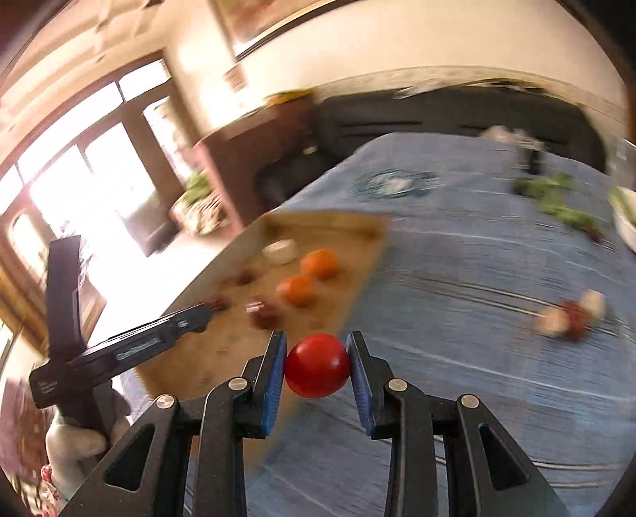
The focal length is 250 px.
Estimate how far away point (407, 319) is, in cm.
21.6
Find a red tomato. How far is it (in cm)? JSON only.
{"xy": [317, 365], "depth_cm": 10.1}
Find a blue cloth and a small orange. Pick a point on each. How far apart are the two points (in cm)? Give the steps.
Blue cloth: at (473, 261), depth ≈ 23.3 cm
Small orange: at (321, 263), depth ≈ 26.8 cm
Offset across the image ≈ 17.2 cm
Depth offset = 26.8 − 23.3 = 3.5 cm
Straight-line distance = √(offset across the image² + depth offset²) = √(17.2² + 3.5²) = 17.6 cm
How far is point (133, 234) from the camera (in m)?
2.494
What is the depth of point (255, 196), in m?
1.566
